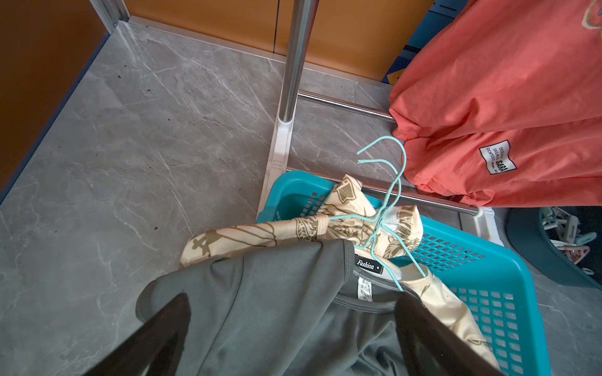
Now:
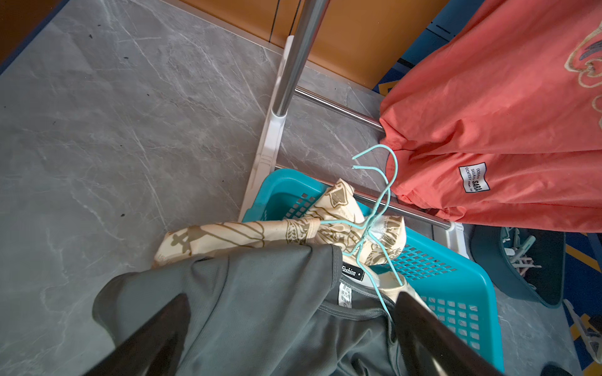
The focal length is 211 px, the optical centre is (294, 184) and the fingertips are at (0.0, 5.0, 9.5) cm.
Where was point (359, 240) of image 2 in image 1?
[372, 233]
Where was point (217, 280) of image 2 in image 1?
[234, 278]
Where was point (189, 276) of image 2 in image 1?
[209, 275]
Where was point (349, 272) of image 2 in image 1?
[367, 265]
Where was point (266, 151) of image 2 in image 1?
[276, 157]
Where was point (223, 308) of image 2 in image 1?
[242, 302]
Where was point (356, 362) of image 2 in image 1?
[381, 355]
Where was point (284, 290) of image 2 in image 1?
[298, 284]
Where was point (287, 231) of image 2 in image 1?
[297, 229]
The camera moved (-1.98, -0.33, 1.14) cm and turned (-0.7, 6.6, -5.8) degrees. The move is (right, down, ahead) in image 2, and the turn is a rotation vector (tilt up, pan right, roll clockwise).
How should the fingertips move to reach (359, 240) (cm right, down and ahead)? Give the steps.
Same point in image 1: (372, 233)
Lens distortion: small
With the camera's turn undone = (372, 233) rotated by (0.7, -6.6, 5.8) degrees = (340, 235)
Parallax in x = 340 - 359 = -19 px
Pixels from centre = 340 - 294 = 46 px
Depth = (focal length · move right - pixels from centre · move ahead) / parallax = (211 · (-1.98) - 46 · 1.14) / (-19) = (-417.78 - 52.44) / (-19) = -470.22 / (-19) = 24.7 cm
Right of the camera ≈ 7.6 cm
Down from the camera ≈ 6.1 cm
From the fingertips = (right, down, depth) - fingertips = (7.6, 6.1, 24.7) - (0.0, 5.0, 9.5) = (7.6, 1.1, 15.2) cm
Between the fingers? no
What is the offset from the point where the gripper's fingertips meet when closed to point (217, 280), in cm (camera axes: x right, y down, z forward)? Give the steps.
Same point in image 1: (234, 278)
Lens distortion: small
With the camera's turn undone = (234, 278) rotated by (0.7, -6.6, 5.8) degrees = (198, 271)
Parallax in x = 198 - 217 = -19 px
Pixels from centre = 198 - 294 = -96 px
Depth = (focal length · move right - pixels from centre · move ahead) / parallax = (211 · (-1.98) - (-96) · 1.14) / (-19) = (-417.78 - (-109.44)) / (-19) = -308.34 / (-19) = 16.2 cm
Right of the camera ≈ -6.0 cm
Down from the camera ≈ 7.0 cm
From the fingertips = (right, down, depth) - fingertips = (-6.0, 7.0, 16.2) - (0.0, 5.0, 9.5) = (-6.0, 2.0, 6.7) cm
Between the fingers? no
